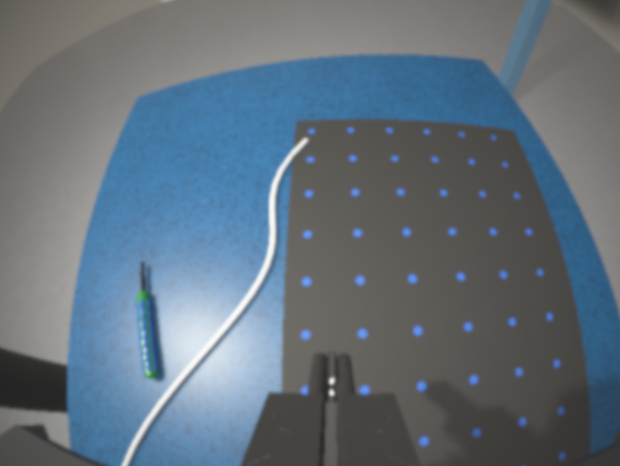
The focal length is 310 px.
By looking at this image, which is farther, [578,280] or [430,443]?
[578,280]

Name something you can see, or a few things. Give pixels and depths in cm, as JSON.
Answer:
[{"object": "screwdriver", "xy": [146, 329], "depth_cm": 22.5}]

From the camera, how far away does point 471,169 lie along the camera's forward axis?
286 millimetres

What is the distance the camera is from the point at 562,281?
8.56 inches

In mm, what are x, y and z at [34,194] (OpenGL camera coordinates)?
(-1841, 295, -1451)

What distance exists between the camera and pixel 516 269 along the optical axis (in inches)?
9.04

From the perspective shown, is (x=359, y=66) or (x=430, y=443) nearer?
(x=430, y=443)

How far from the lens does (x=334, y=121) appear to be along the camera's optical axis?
33.3 cm

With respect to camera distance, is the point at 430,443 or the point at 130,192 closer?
the point at 430,443

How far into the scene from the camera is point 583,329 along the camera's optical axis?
0.19 meters

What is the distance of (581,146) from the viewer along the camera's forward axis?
48.47 inches

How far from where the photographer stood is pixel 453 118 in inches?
12.92

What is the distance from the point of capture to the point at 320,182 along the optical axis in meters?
0.29

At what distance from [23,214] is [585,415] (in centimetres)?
247.4

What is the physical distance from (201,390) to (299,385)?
0.262ft

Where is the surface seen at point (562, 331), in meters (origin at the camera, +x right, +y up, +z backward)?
(0.224, -0.085, -0.196)

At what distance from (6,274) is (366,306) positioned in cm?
211.8

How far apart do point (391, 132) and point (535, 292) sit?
0.22 metres
